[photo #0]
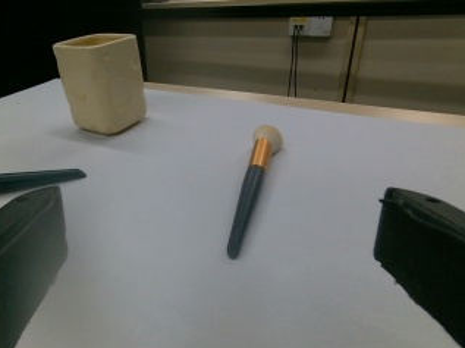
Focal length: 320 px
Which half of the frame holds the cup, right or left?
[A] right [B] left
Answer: B
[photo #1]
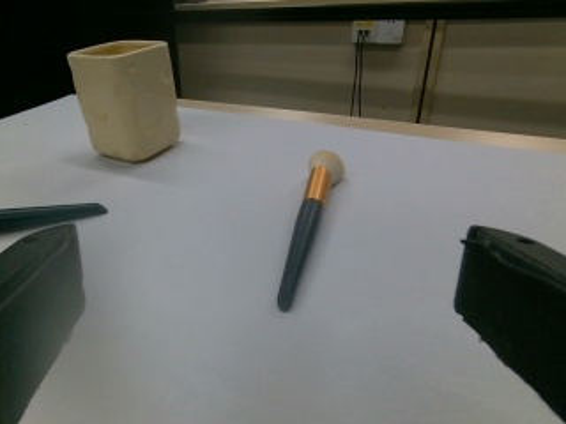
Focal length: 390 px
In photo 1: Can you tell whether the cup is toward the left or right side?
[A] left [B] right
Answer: A
